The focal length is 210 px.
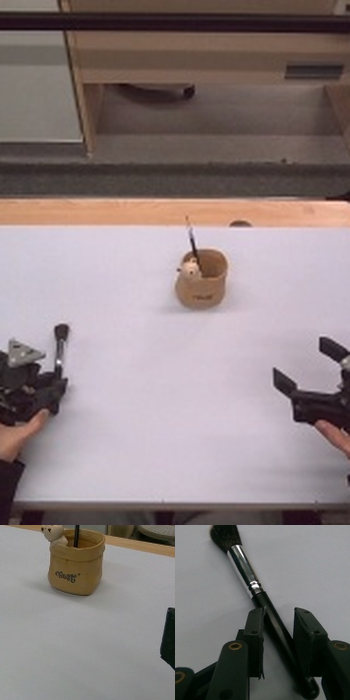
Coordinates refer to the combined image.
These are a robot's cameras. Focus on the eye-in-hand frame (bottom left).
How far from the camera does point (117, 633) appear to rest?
0.269 metres

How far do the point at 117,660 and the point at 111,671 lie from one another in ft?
0.056

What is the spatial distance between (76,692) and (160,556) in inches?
12.63

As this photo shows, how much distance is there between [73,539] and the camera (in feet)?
1.076

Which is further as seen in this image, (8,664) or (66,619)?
(66,619)

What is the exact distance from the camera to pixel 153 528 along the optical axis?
1849mm

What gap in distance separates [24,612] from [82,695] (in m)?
0.144

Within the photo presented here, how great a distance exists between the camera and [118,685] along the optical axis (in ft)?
0.710

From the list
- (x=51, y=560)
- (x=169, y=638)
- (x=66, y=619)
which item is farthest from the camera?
(x=51, y=560)

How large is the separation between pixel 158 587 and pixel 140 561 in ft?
0.281

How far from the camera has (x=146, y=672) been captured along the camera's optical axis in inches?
9.03

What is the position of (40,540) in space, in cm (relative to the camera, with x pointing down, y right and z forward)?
(-16.9, -10.9, 48.4)

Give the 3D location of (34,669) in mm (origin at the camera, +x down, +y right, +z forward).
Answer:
(61, -56, 223)

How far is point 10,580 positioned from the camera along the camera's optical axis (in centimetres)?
35.1

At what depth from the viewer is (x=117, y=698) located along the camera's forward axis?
0.207m

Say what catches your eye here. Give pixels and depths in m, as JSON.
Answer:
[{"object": "small tan pot", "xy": [76, 560], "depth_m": 0.282}]

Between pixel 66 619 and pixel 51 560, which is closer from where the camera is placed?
pixel 66 619

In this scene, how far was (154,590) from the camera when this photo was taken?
13.36 inches
